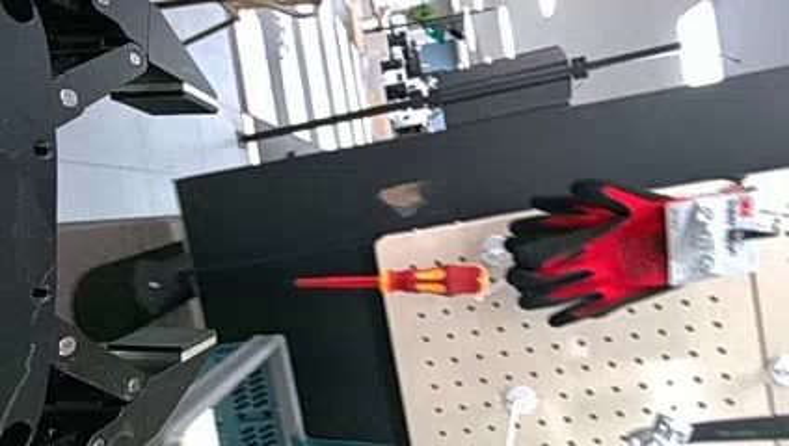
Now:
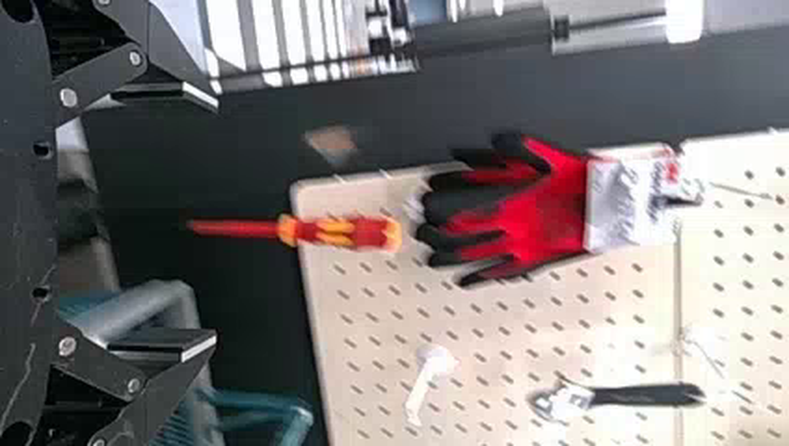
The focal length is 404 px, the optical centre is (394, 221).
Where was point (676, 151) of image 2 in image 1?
[740, 186]
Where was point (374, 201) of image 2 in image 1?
[454, 251]
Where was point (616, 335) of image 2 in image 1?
[700, 367]
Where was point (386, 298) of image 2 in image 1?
[468, 340]
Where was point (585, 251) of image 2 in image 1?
[668, 286]
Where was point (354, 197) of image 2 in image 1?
[434, 248]
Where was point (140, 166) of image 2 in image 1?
[229, 228]
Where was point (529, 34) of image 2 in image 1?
[549, 77]
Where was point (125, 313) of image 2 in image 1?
[246, 365]
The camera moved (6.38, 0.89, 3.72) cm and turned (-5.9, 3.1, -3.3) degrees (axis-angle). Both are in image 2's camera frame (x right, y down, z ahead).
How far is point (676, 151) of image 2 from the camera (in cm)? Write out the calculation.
Same point in image 1: (740, 186)
Lens distortion: small
Corrected for the turn = (740, 186) rotated by (5.9, -3.1, 3.3) degrees = (710, 165)
Shift in x = 710 − 676 = 34 px
Pixels from centre = 710 − 394 = 316 px
Depth = (focal length × move right − pixels from centre × move ahead) ÷ shift = (404 × 6.38 − 316 × 3.72) ÷ 34 = (2577.52 − 1175.52) ÷ 34 = 1402 ÷ 34 = 41.2 cm
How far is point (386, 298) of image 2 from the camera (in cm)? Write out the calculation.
Same point in image 1: (468, 340)
Lens distortion: small
Corrected for the turn = (468, 340) rotated by (5.9, -3.1, 3.3) degrees = (439, 299)
Shift in x = 439 − 386 = 53 px
Pixels from centre = 439 − 394 = 45 px
Depth = (focal length × move right − pixels from centre × move ahead) ÷ shift = (404 × 6.38 − 45 × 3.72) ÷ 53 = (2577.52 − 167.4) ÷ 53 = 2410.12 ÷ 53 = 45.5 cm
